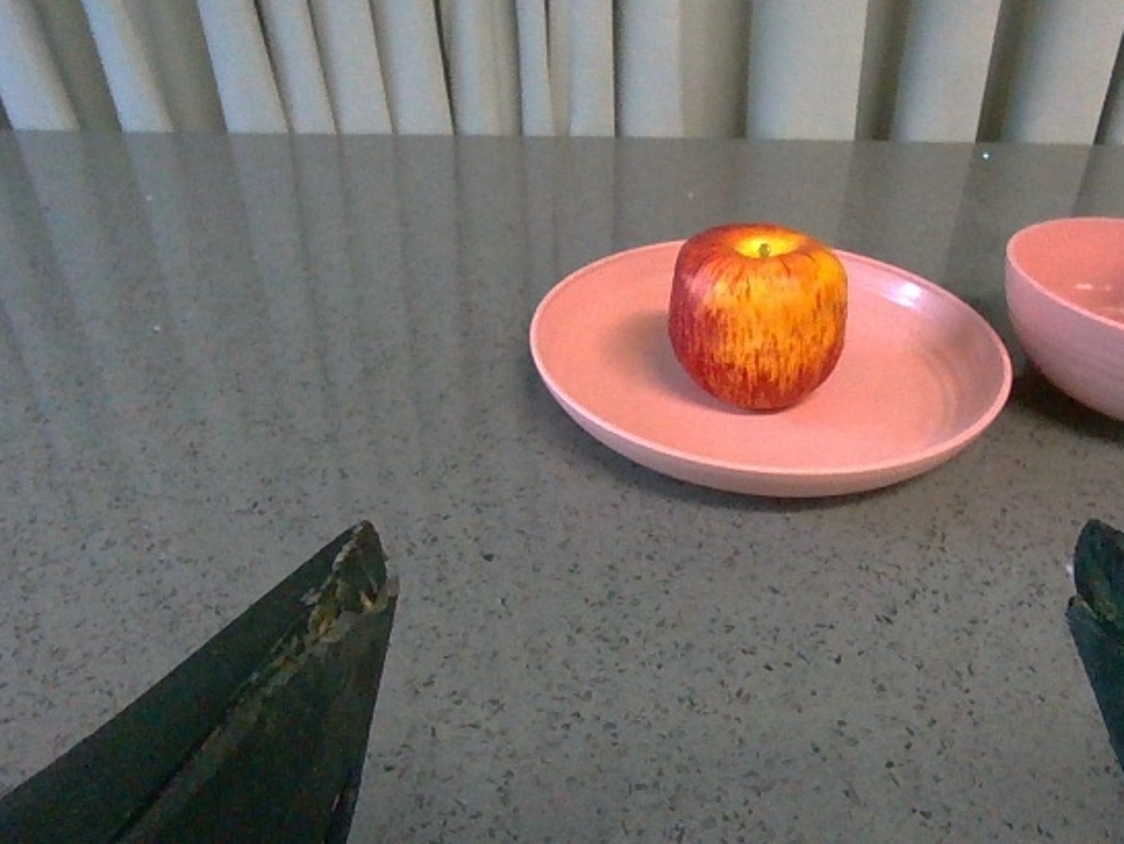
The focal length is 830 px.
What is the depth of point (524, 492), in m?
0.294
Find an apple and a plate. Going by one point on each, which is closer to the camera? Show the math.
Apple: pixel (757, 298), depth ≈ 29.5 cm
Plate: pixel (918, 384), depth ≈ 34.9 cm
Depths: 29.5 < 34.9
Closer to the camera: apple
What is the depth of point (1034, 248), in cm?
37.4
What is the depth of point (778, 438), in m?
0.318
